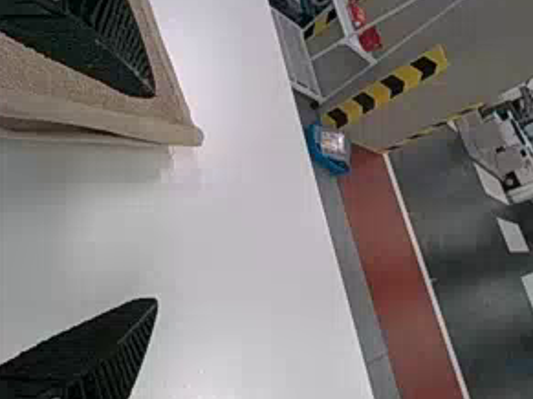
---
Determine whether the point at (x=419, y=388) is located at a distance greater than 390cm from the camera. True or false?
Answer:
False
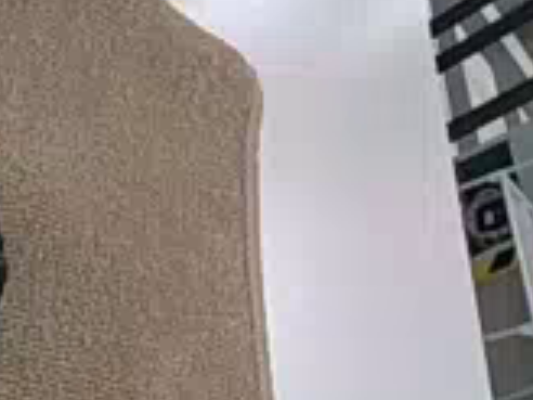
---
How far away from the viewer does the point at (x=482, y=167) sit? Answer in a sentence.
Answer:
The estimated depth of the point at (x=482, y=167) from the camera is 271cm.
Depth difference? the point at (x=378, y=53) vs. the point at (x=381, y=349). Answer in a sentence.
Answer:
The front-to-back separation from the point at (x=381, y=349) back to the point at (x=378, y=53) is 19cm.
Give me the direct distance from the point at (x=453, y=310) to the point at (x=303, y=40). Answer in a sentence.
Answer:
The point at (x=453, y=310) and the point at (x=303, y=40) sit about 20cm from each other.
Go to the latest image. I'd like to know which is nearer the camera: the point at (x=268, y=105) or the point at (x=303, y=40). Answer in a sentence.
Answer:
Of the point at (x=268, y=105) and the point at (x=303, y=40), the shallower in depth is the point at (x=268, y=105).
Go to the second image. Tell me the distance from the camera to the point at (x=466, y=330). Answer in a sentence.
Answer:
The photo places the point at (x=466, y=330) at a depth of 47cm.
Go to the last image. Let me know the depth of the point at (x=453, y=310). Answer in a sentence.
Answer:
The distance between the camera and the point at (x=453, y=310) comes out to 47cm.
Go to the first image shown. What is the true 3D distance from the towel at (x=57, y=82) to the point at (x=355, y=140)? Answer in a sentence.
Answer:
The real-world distance between the towel at (x=57, y=82) and the point at (x=355, y=140) is approximately 248cm.
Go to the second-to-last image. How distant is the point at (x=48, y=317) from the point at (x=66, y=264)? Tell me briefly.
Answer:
Straight-line distance, the point at (x=66, y=264) to the point at (x=48, y=317): 3cm.
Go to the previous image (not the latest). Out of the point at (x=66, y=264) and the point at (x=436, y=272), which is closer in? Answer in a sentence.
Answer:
Of the point at (x=436, y=272) and the point at (x=66, y=264), the one nearer the lens is the point at (x=66, y=264).
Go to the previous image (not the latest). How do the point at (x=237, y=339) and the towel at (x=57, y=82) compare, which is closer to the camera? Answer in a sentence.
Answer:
Comparing the point at (x=237, y=339) with the towel at (x=57, y=82), the nearer to the camera is the towel at (x=57, y=82).
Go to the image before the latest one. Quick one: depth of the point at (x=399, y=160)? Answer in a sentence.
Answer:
The distance between the camera and the point at (x=399, y=160) comes out to 352cm.
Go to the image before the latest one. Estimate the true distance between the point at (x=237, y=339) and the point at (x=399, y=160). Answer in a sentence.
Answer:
The straight-line distance between the point at (x=237, y=339) and the point at (x=399, y=160) is 347cm.
